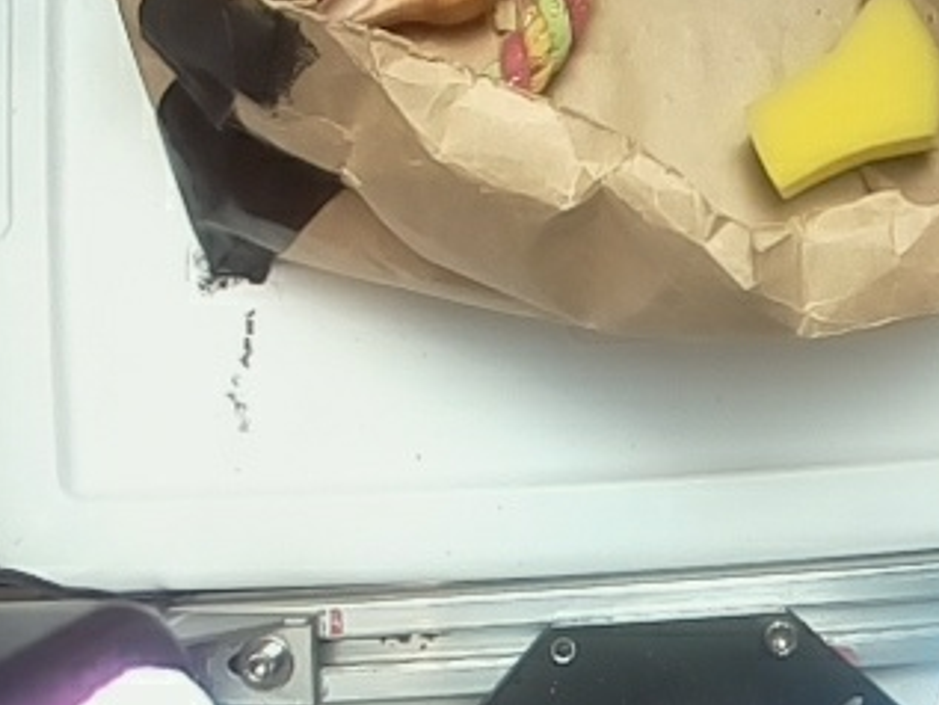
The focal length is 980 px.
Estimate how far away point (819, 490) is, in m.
0.284
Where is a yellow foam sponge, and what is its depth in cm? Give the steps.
Position in the image: (866, 105)
Endpoints: (776, 185), (934, 42)
Apparent size = sqrt((934 - 776)^2 + (185 - 42)^2) = 213 px
Physical size ≈ 6.0 cm
Depth = focal length * physical size / apparent size = 980 * 6.0 / 213 = 27.6 cm
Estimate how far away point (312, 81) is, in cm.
17.7
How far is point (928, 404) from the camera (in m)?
0.285
